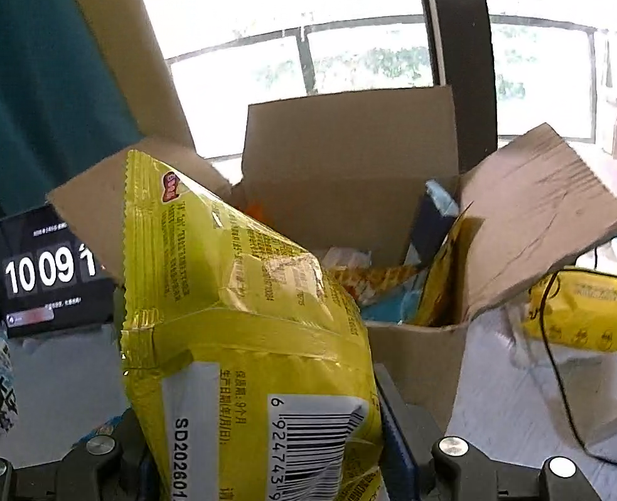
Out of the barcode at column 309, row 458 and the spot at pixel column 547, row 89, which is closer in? barcode at column 309, row 458
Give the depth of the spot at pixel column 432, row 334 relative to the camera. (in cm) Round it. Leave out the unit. 21
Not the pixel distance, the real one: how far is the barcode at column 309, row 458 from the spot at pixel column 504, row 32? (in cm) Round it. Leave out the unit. 207
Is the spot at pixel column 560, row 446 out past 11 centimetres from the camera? yes
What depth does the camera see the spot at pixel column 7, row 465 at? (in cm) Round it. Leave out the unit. 6
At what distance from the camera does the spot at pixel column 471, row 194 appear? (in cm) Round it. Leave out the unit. 34
